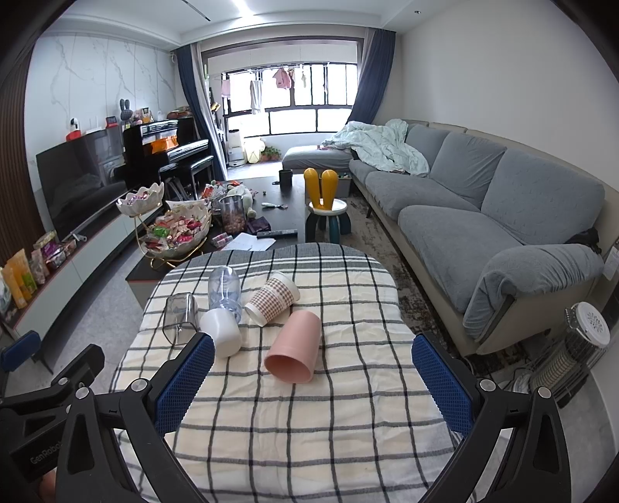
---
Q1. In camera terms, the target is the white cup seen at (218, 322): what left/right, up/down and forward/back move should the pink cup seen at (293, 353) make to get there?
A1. 0.132m left, 0.026m up and 0.059m forward

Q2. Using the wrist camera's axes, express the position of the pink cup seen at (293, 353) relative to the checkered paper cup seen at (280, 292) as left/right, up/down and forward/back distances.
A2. 0.033m right, 0.070m down and 0.126m back

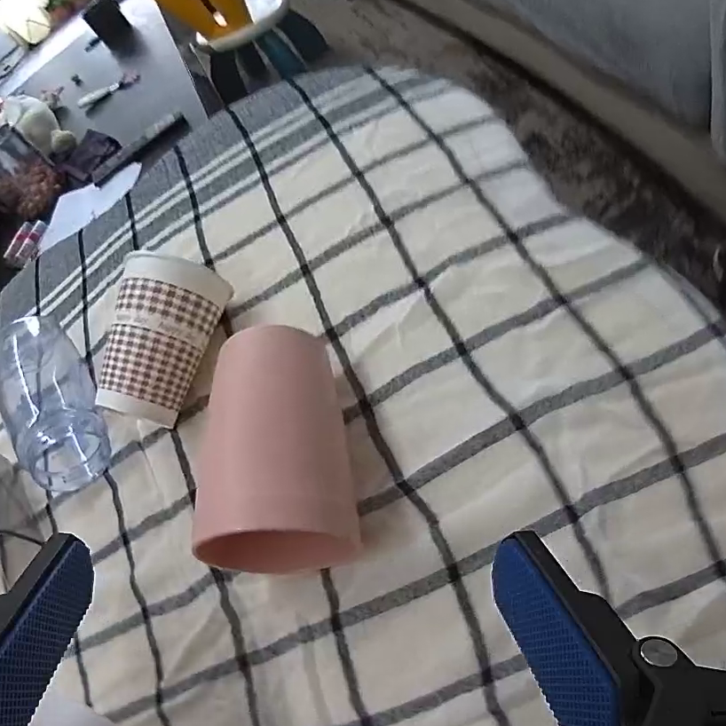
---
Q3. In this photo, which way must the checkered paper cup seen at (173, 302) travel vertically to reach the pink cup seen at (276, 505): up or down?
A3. down

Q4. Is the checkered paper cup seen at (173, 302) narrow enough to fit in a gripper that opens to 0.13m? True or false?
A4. true

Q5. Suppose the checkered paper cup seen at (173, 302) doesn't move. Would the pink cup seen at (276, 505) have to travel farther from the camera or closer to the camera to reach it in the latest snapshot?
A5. farther

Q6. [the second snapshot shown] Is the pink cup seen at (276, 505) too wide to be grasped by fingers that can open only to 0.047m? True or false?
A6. true

